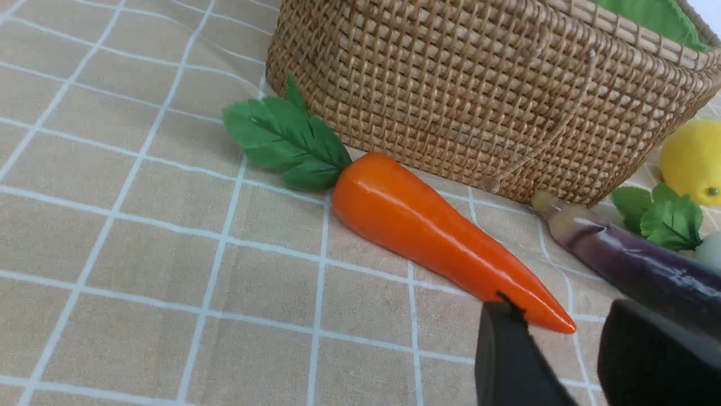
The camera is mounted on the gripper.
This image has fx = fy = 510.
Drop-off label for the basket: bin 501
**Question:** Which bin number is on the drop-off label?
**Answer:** Bin 501

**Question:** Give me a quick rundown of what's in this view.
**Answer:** A woven basket sits at the top of a beige surface with a white grid pattern. In front of it lie an orange carrot with green leaves and a dark purple eggplant, with a yellow item and more leaves at the right edge. Part of a black gripper shows at the bottom right.

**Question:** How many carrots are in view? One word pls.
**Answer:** One

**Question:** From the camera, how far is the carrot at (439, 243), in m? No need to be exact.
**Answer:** 0.26

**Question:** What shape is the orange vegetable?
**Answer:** It's long and tapered, like a narrow cone with a rounded thick end.

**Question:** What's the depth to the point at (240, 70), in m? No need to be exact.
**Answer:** 0.34

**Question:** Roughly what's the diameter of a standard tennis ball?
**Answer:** About 6.7 cm

